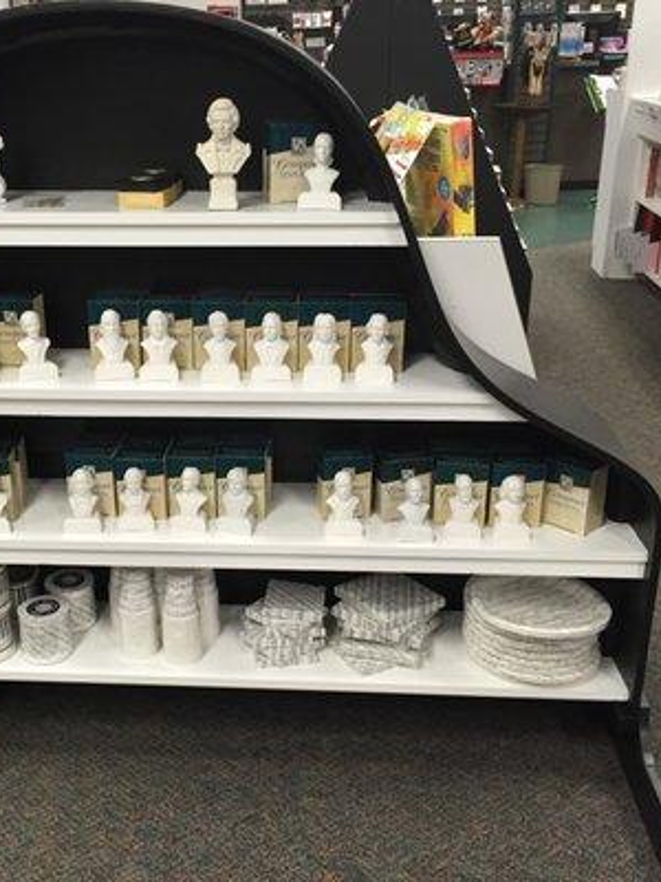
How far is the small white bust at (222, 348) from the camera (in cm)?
198.3
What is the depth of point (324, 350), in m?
1.95
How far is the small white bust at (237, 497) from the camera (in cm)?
205.3
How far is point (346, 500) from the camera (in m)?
2.04
